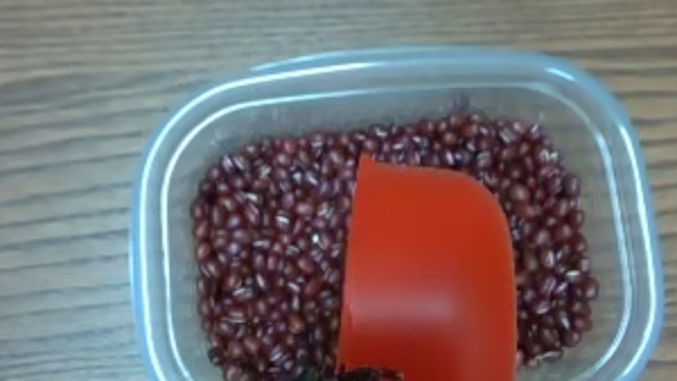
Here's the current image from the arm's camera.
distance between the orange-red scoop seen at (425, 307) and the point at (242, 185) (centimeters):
14.3
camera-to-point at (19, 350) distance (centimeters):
28.2
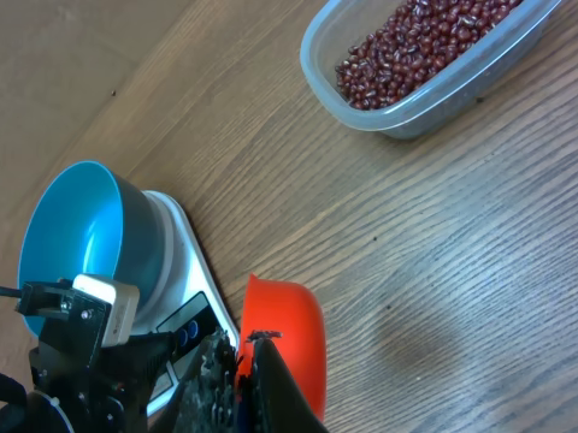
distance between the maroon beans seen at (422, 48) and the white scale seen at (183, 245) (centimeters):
25.9
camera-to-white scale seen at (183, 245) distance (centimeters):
37.3
